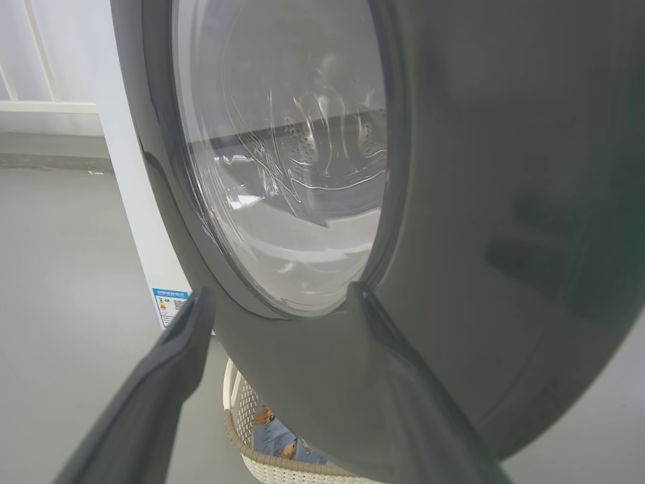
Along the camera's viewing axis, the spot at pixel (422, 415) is 6.8 cm out.
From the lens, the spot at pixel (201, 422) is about 52.1 cm away.
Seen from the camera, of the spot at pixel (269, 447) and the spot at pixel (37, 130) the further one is the spot at pixel (37, 130).
